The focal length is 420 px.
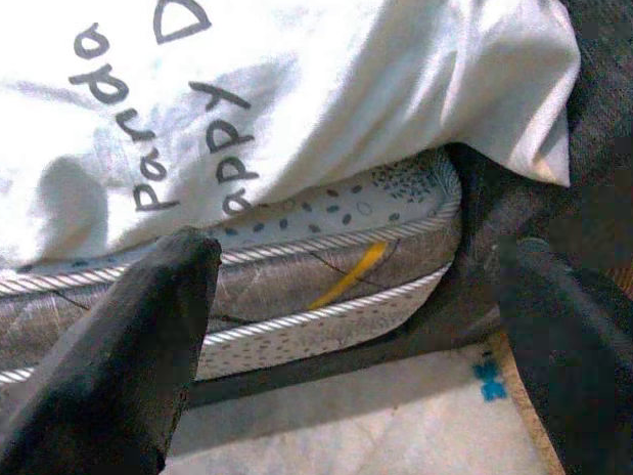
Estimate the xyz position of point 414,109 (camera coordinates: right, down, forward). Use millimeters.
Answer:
(46, -60, 193)

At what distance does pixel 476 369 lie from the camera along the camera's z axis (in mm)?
684

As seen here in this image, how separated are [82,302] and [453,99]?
0.771 feet

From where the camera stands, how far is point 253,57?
0.169 m

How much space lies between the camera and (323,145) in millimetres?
195

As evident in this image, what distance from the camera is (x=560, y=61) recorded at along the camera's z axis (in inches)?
7.14

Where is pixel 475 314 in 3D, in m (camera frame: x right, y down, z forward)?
(0.182, 0.089, 0.476)

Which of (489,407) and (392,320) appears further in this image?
(489,407)

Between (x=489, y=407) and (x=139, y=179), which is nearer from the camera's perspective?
(x=139, y=179)

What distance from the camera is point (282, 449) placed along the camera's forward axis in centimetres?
59.9

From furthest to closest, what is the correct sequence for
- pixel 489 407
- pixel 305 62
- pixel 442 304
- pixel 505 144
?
pixel 489 407
pixel 442 304
pixel 505 144
pixel 305 62

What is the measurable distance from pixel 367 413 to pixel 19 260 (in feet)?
1.768

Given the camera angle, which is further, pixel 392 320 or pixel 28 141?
pixel 392 320

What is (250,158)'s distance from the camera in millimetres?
199

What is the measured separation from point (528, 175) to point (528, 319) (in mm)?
170

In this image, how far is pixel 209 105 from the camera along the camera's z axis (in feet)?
0.587

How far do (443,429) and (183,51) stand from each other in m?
0.647

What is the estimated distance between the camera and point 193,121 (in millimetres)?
182

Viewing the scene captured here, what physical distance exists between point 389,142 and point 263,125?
0.066m

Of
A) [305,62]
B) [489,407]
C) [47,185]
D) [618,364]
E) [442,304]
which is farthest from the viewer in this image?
[489,407]

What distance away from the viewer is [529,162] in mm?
219

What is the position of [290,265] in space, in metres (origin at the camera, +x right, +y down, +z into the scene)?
(-0.017, 0.019, 0.280)

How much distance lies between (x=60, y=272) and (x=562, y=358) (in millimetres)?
253
